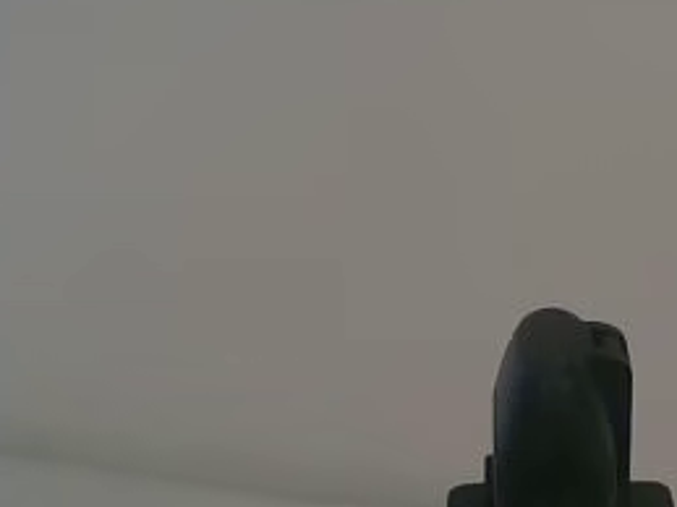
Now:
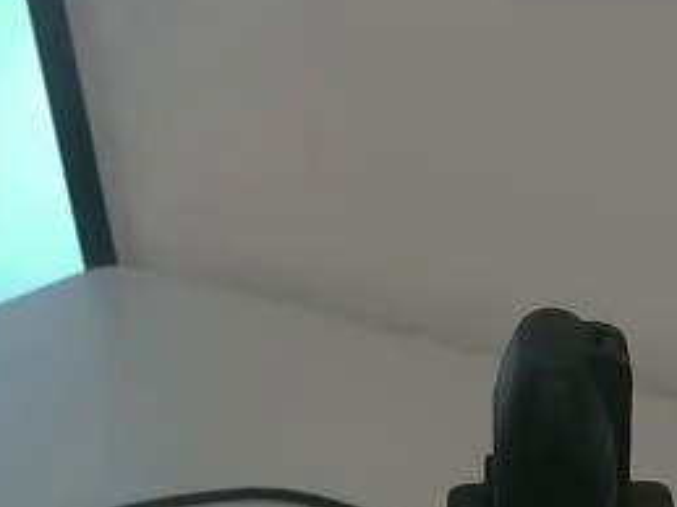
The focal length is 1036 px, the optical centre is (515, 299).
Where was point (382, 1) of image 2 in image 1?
[110, 191]
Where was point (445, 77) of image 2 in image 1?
[168, 253]
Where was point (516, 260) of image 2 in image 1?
[238, 401]
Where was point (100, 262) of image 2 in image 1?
out of view
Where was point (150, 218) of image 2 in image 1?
out of view
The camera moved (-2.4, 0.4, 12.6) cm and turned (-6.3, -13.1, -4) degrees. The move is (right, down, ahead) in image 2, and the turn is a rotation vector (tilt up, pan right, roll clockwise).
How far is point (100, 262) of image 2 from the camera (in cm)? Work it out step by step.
Match in image 1: out of view, so can't triangulate
Estimated depth ≈ 76.1 cm
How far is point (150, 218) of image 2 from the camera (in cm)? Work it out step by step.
Match in image 1: out of view, so can't triangulate
Estimated depth ≈ 72.0 cm
